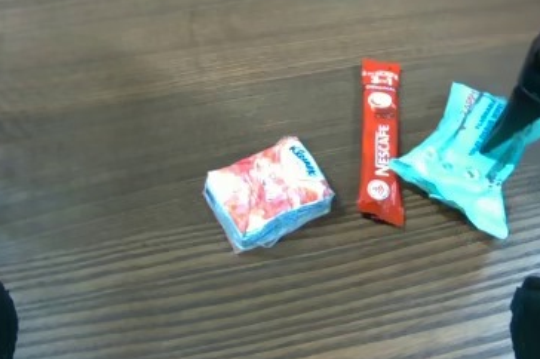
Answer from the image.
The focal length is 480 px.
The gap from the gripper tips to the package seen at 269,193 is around 208 millimetres.
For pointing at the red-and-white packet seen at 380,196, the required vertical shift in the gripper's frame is down.
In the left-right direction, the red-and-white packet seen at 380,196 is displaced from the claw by 77 millimetres to the right.
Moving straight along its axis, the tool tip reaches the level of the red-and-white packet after 202 millimetres.
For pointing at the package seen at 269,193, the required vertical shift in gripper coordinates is down.
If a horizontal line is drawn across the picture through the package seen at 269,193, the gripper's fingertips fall below it.
